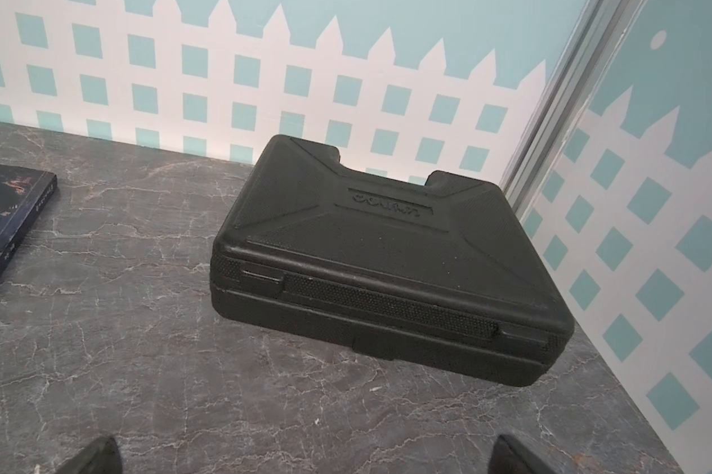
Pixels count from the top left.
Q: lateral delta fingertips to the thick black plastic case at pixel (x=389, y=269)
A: 2.0 inches right
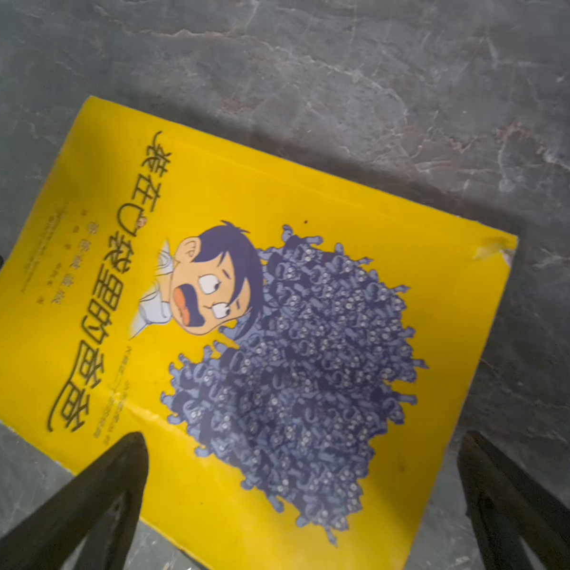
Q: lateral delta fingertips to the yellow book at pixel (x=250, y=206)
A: 0.9 inches left
